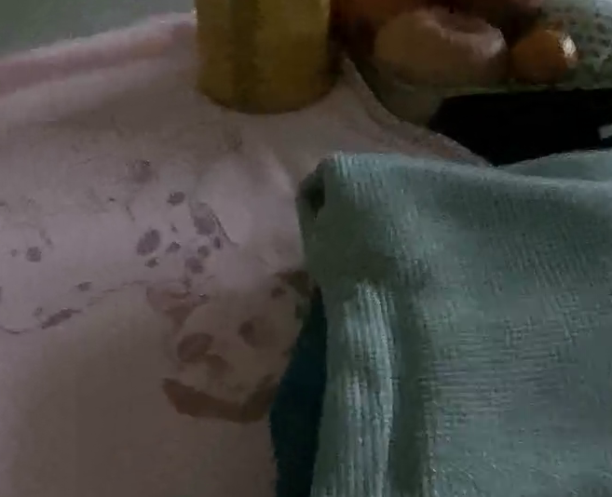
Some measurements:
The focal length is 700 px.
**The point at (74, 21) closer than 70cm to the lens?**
no

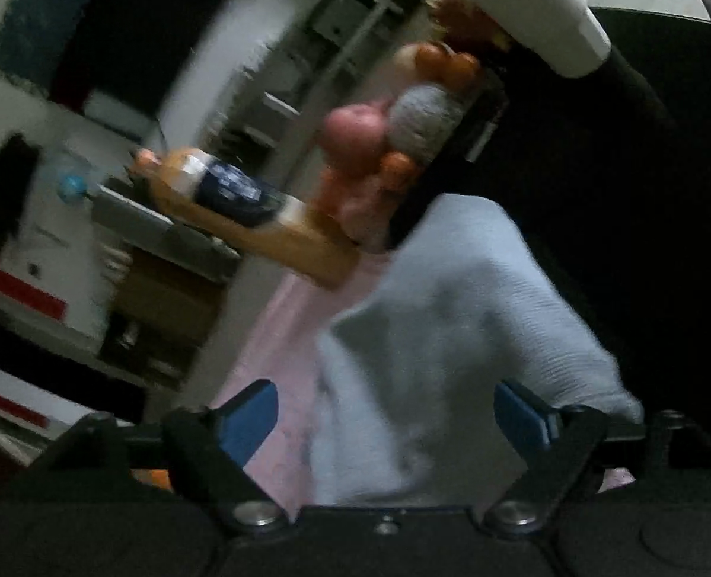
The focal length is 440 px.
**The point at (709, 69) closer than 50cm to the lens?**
yes

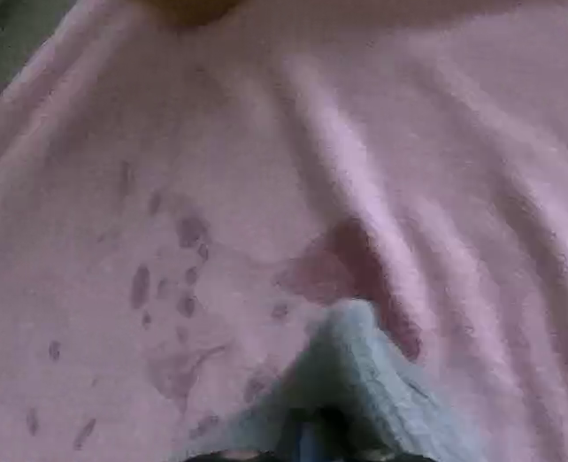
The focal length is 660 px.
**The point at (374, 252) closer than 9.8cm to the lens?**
no

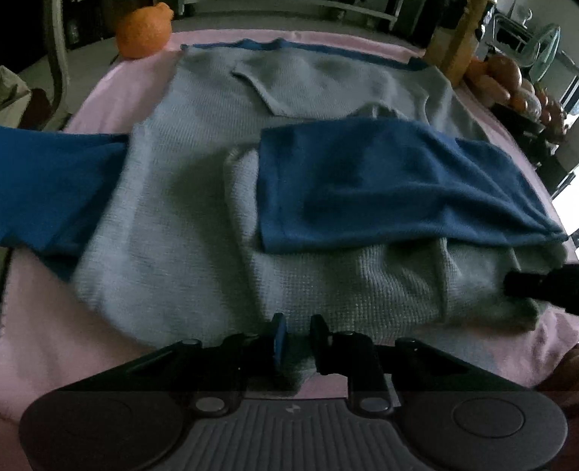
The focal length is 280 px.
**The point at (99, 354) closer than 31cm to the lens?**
yes

